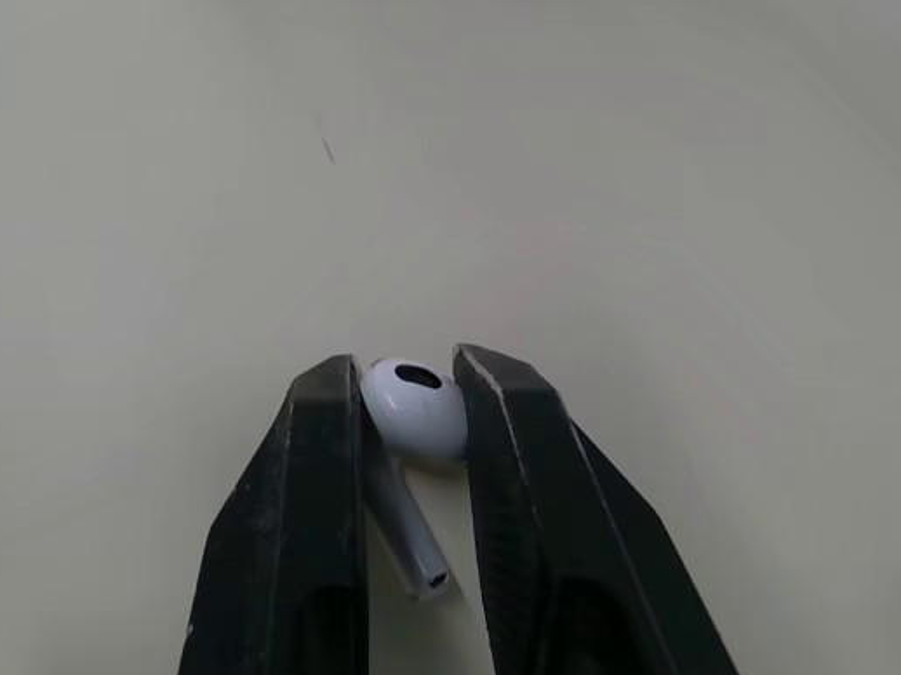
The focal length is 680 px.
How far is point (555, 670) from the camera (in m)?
0.063
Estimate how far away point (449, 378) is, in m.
0.101
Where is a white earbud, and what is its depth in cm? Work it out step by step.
Pixel: (413, 404)
Endpoints: (412, 362), (417, 597)
Span in the image = sqrt((417 - 412)^2 + (597 - 362)^2) = 235 px
True span: about 3.0 cm
Distance = focal length * true span / span in the image = 680 * 3.0 / 235 = 8.7 cm
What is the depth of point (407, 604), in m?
0.088
